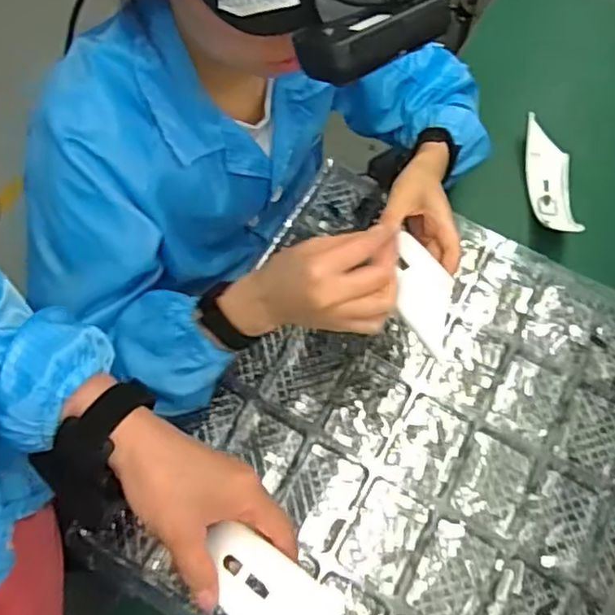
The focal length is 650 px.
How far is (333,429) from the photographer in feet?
2.21

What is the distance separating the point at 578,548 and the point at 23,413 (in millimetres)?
506

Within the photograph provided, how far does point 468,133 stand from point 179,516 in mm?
496

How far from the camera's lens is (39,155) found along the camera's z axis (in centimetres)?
53.3

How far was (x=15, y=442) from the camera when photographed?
1.374 feet

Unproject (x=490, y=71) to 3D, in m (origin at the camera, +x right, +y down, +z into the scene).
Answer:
(0.253, -0.328, 0.852)

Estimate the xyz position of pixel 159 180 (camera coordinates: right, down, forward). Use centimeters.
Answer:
(-12.9, -11.2, 55.9)

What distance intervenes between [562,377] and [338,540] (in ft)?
0.94

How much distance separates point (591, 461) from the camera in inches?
25.77

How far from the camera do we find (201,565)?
42.0 centimetres

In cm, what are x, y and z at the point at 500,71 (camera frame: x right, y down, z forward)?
(27.0, -33.0, 85.8)

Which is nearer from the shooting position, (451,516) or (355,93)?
(451,516)

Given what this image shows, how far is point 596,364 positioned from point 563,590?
225mm

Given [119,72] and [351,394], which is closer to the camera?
[119,72]

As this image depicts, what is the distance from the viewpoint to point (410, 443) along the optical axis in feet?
2.21

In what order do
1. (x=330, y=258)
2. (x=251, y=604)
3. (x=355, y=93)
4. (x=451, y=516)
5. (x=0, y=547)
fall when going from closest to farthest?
(x=0, y=547) → (x=251, y=604) → (x=330, y=258) → (x=451, y=516) → (x=355, y=93)

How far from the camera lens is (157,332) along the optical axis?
22.01 inches

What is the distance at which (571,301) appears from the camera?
723 millimetres

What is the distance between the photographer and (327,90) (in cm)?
65.6

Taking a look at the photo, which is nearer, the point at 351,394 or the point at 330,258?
the point at 330,258

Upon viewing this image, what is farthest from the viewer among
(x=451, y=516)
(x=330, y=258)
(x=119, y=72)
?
(x=451, y=516)

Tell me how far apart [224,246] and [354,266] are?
0.31 meters

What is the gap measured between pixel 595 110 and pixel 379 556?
0.67 m
